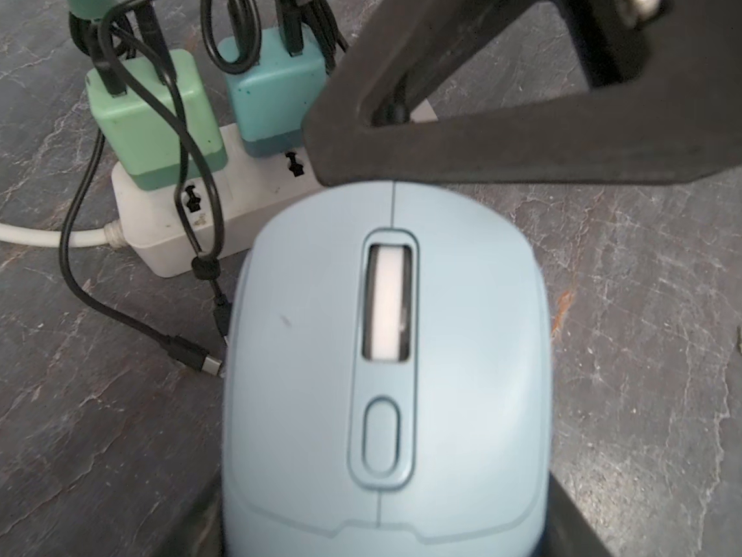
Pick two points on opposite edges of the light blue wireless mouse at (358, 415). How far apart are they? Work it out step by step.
Real size: about 5.7 cm
Edges: (225, 415), (550, 415)
Size in pixels = 550 - 225 = 325 px
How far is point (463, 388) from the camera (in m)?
0.071
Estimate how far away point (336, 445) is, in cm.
6.9
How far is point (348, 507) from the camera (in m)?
0.067
